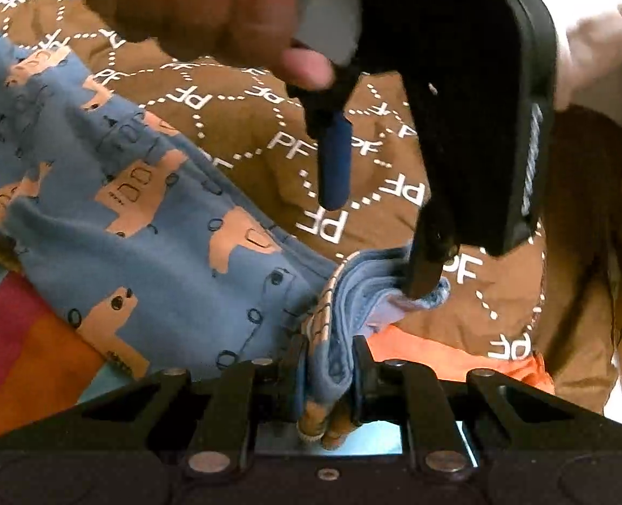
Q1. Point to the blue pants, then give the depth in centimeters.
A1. (119, 222), 23 cm

